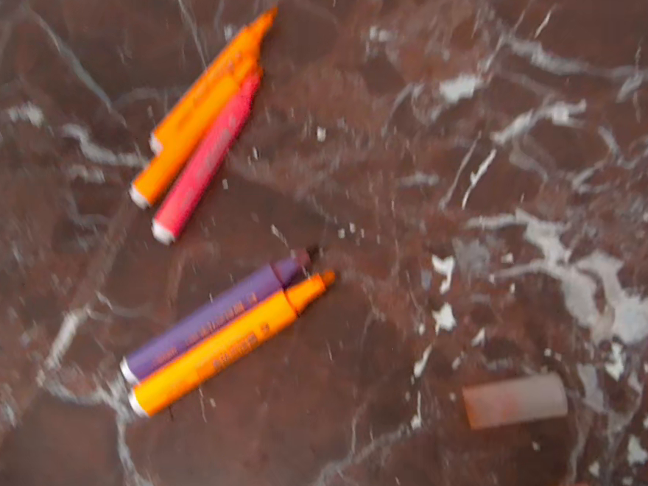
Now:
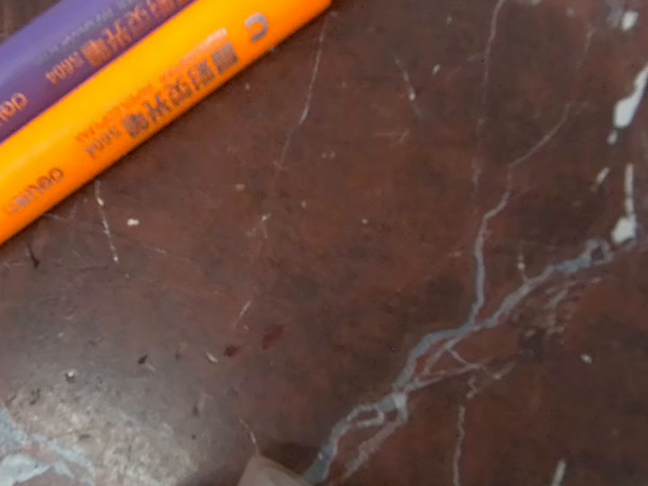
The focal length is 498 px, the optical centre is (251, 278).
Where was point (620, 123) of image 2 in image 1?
[416, 373]
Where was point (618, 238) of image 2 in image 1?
[413, 425]
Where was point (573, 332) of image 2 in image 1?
[392, 468]
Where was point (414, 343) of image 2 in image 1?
[323, 467]
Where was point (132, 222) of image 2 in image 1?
[212, 404]
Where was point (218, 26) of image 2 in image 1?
[249, 327]
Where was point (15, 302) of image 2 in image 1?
[161, 434]
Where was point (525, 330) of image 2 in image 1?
[371, 465]
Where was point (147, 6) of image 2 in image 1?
[225, 315]
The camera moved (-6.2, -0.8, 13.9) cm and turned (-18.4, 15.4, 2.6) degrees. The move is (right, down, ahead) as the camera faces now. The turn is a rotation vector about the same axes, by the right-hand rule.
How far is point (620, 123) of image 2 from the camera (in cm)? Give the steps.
Match in image 1: (416, 373)
Lens distortion: small, but non-square pixels can throw off triangulation
Estimated depth: about 9.9 cm
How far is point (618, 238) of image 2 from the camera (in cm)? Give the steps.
Match in image 1: (413, 425)
Lens distortion: small, but non-square pixels can throw off triangulation
Estimated depth: about 9.8 cm
